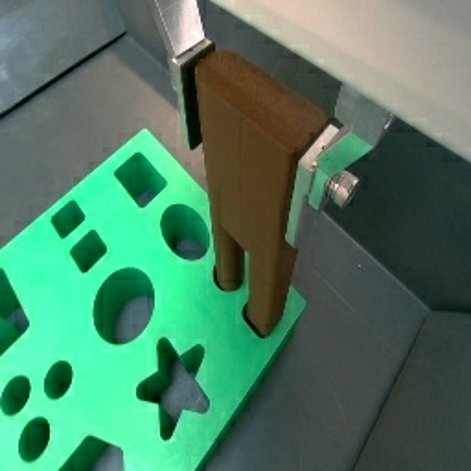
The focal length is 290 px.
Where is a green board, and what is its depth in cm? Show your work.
Pixel: (74, 387)
Endpoints: (18, 237), (210, 448)
Size in pixels = sqrt((210 - 18)^2 + (448 - 237)^2) = 285 px
Real size: about 23.0 cm
Distance from the camera = focal length * real size / size in pixels = 290 * 23.0 / 285 = 23.4 cm
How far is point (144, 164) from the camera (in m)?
0.324
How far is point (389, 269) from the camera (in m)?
0.309
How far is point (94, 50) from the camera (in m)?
0.464
